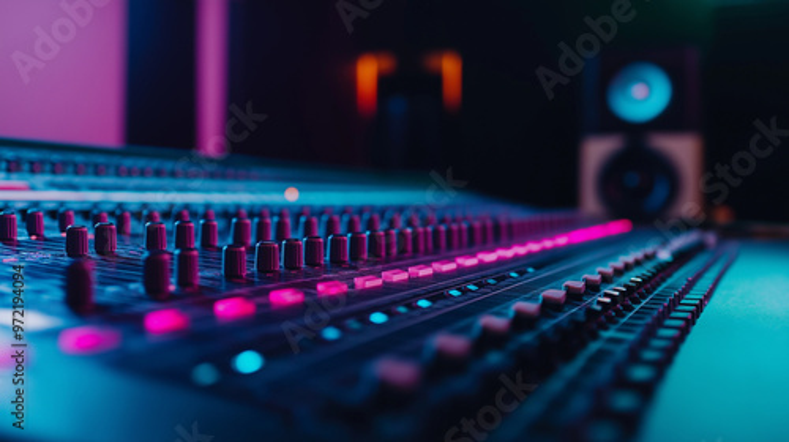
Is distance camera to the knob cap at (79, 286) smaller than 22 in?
yes
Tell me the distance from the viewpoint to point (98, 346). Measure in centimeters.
I'd estimate 27.6 cm.
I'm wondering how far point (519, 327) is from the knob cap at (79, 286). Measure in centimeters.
The distance is about 14.7 cm.
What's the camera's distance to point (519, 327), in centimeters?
31.1 cm or so.
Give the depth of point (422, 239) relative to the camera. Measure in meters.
Point (422, 239) sits about 0.424 m away.
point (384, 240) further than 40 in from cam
no
